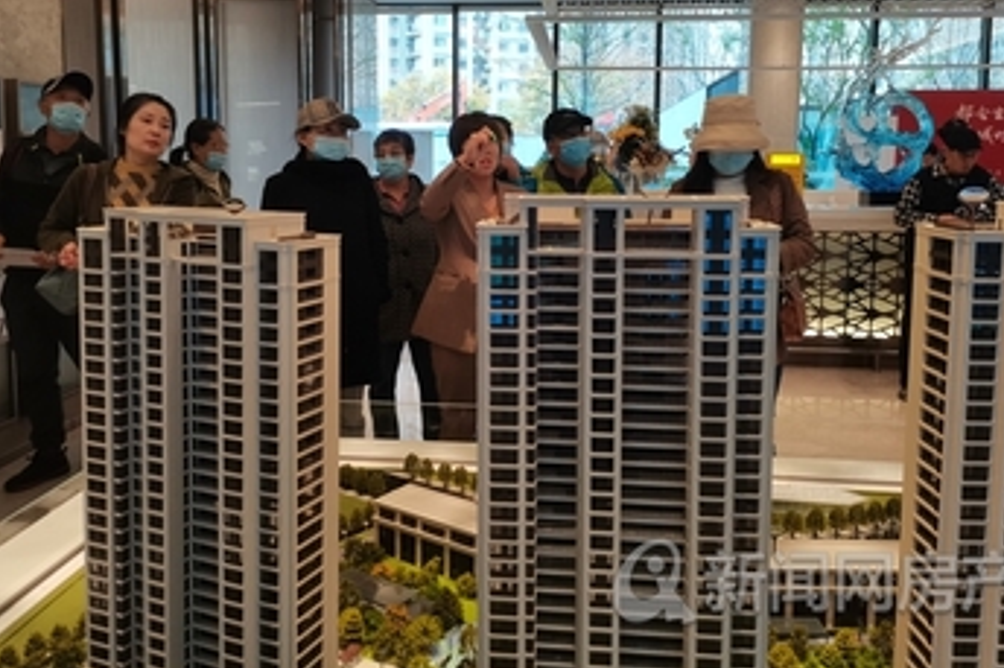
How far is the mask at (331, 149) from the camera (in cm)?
385.0
